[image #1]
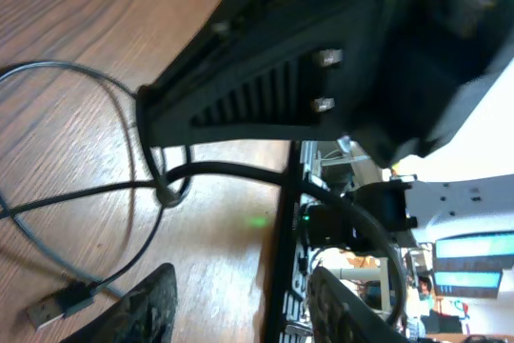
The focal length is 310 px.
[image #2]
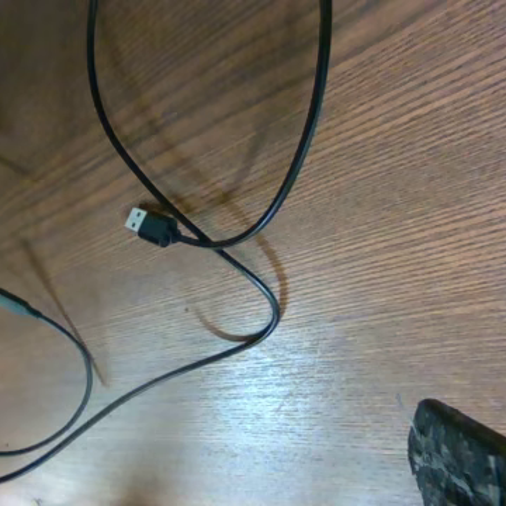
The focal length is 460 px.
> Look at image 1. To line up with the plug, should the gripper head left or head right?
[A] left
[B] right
A
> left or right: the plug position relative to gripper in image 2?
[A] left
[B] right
A
